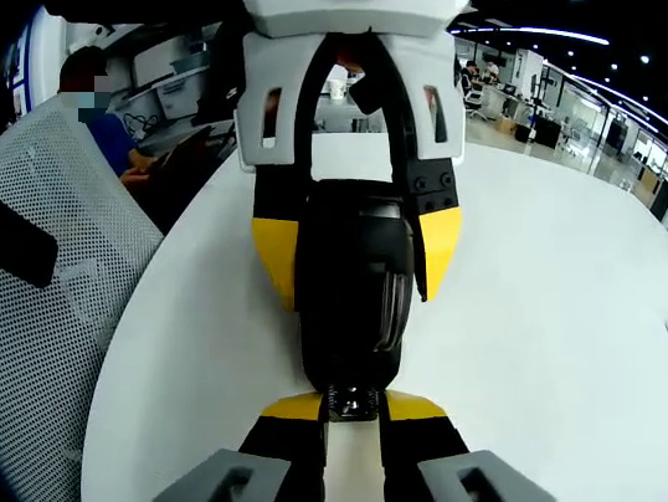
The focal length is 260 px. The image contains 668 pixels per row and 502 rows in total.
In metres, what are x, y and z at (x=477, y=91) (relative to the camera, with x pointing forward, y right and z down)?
(3.579, 2.501, -2.928)

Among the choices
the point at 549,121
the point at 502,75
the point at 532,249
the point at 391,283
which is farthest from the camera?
the point at 502,75

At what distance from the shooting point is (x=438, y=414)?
74mm

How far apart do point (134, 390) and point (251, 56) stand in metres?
0.195

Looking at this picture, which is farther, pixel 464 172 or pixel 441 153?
pixel 464 172

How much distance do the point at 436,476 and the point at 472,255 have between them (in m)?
0.189

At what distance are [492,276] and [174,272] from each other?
260 millimetres

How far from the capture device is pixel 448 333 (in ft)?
0.484

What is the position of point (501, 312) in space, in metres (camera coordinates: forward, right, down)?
(0.156, 0.118, 0.042)

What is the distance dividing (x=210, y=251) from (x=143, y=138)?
127.4cm

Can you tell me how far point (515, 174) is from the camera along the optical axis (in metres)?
0.343

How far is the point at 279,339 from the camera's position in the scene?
14.9 centimetres

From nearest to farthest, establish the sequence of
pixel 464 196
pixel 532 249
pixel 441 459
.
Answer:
pixel 441 459, pixel 532 249, pixel 464 196

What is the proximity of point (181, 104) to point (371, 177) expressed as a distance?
122.7cm

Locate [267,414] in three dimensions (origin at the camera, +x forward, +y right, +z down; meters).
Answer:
(0.076, -0.024, 0.055)

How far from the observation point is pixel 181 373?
128 millimetres

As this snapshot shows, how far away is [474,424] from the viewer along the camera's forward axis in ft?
0.337

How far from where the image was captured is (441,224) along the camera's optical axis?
0.111m

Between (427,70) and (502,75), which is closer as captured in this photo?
(427,70)

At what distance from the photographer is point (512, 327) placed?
0.479 ft

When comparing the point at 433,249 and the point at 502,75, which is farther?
the point at 502,75

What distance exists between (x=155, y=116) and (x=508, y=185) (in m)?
1.533

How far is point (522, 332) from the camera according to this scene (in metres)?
0.142
